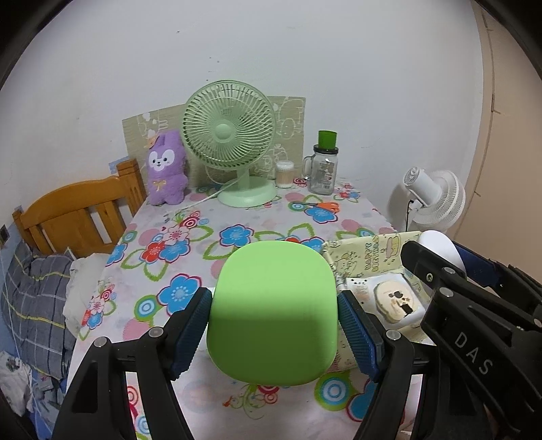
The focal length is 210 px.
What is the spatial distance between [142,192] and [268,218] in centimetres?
45.6

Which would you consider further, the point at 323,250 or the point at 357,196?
the point at 357,196

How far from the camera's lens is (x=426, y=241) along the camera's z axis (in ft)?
0.375

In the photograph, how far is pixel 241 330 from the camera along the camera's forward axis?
9.9cm

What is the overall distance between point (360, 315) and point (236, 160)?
43.0cm

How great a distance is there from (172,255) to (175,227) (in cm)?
10.3

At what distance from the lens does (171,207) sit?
549 millimetres

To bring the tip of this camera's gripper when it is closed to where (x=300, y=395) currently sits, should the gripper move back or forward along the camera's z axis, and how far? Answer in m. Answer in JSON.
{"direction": "forward", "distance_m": 0.067}

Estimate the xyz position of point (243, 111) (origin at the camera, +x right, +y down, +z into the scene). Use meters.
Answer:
(-0.059, -0.249, 0.360)

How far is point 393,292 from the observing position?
0.293m

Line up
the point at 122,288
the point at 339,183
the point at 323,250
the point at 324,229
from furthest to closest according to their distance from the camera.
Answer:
1. the point at 339,183
2. the point at 324,229
3. the point at 122,288
4. the point at 323,250

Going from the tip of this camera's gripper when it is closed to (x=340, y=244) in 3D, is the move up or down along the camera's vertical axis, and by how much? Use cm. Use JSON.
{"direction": "up", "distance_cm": 2.3}

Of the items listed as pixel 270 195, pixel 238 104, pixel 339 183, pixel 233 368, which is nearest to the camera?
pixel 233 368

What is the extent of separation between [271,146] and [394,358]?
2.174ft

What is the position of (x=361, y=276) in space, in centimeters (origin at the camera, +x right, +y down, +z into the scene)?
(14.5, 6.6, 31.8)

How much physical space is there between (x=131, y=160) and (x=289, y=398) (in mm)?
713

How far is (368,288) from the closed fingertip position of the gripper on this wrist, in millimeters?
245

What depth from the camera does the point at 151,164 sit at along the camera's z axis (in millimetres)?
506

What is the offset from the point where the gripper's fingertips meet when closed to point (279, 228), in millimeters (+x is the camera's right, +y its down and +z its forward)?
(15, -52, 333)

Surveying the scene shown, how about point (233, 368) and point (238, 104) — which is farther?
point (238, 104)

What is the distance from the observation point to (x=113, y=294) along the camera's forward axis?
300 mm

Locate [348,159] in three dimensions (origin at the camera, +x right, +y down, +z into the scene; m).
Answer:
(0.276, -0.282, 0.692)

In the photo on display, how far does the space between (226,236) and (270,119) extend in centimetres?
26.8

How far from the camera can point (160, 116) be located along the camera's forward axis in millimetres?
490

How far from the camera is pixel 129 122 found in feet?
1.536

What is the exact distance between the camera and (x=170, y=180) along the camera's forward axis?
1.721 feet

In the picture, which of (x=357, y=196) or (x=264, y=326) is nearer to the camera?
(x=264, y=326)
